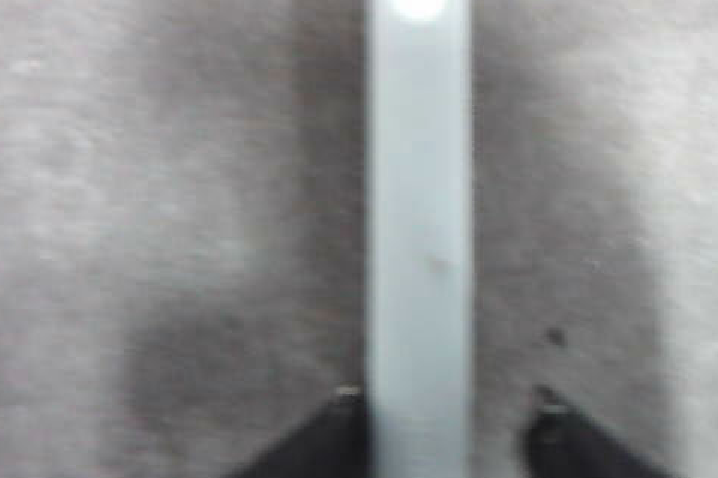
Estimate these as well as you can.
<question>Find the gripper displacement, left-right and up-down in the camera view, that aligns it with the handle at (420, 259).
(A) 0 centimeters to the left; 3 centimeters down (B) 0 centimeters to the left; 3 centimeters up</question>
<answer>B</answer>
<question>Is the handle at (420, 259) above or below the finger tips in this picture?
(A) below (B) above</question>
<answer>B</answer>
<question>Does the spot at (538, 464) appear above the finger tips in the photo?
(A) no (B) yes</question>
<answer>A</answer>
